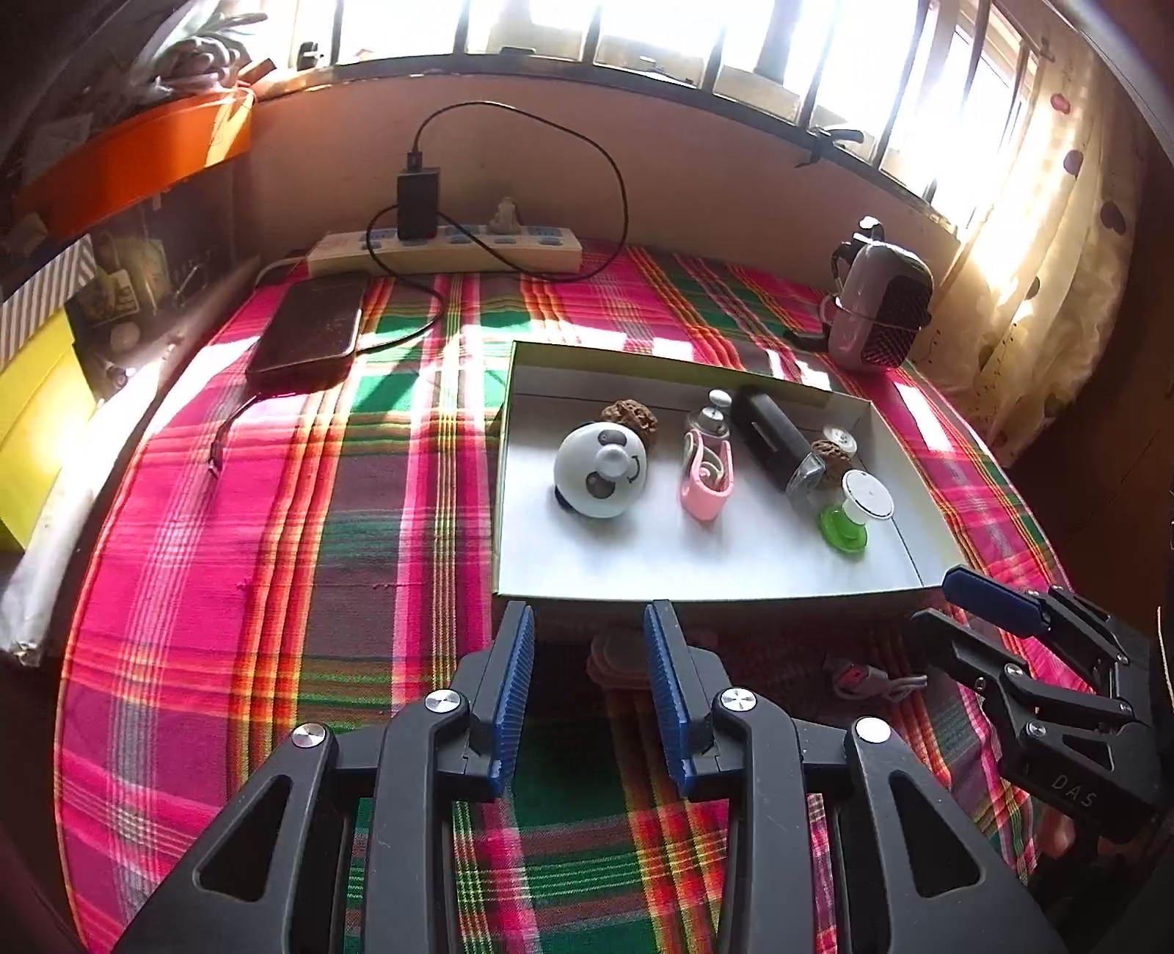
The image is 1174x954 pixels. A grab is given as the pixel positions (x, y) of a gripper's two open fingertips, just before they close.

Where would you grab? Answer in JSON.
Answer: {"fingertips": [[205, 443], [244, 435]]}

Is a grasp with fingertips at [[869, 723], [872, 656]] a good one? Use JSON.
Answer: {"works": true}

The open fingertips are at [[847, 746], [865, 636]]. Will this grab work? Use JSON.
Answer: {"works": false, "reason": "blocked"}

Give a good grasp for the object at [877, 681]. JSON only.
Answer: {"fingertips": [[865, 718], [873, 663]]}

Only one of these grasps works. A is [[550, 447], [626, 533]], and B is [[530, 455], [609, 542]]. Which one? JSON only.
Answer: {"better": "A", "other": "slips"}

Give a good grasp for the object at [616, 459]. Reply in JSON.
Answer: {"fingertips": [[539, 432], [662, 538]]}

